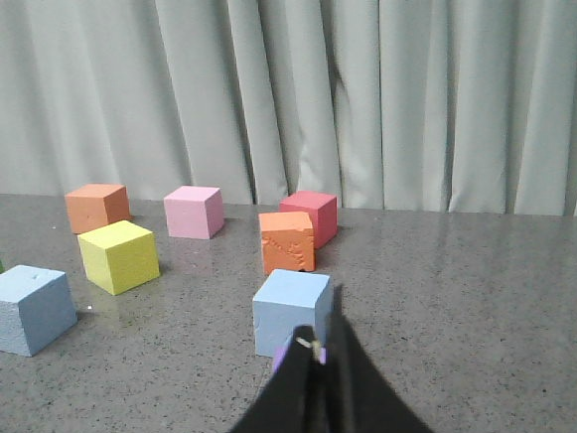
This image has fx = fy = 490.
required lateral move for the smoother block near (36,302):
left
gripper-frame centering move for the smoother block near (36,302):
26.6 cm to the left; 15.7 cm down
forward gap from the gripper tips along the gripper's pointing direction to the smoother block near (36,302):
30.8 cm
